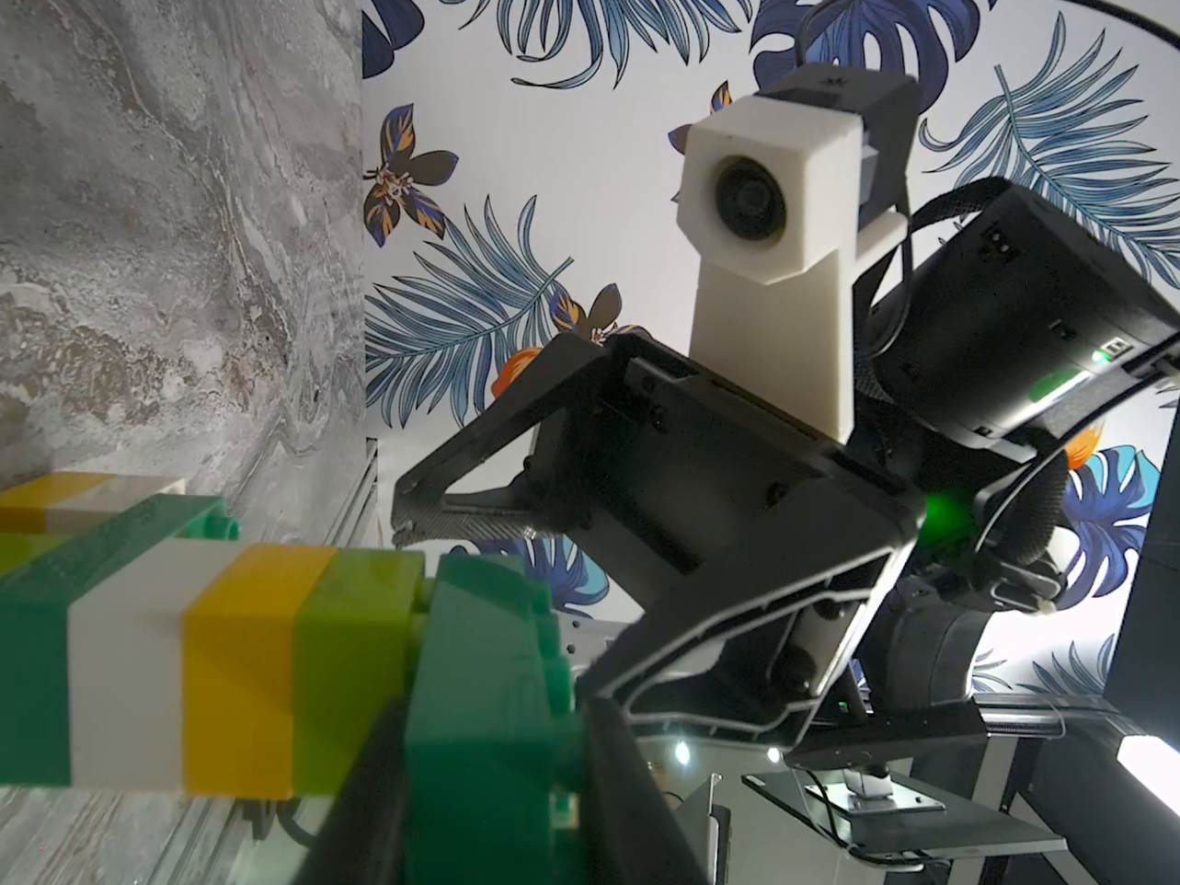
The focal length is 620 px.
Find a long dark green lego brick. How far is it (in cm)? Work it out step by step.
Location: (481, 710)
Endpoints: (406, 760), (552, 761)
Span in pixels = √((552 − 406)² + (761 − 760)²) = 146 px
Real span ≈ 1.6 cm
Distance = focal length × real span / span in pixels = 620 × 1.6 / 146 = 6.8 cm
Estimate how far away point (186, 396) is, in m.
0.251
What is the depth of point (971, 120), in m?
0.654
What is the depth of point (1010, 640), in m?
0.807
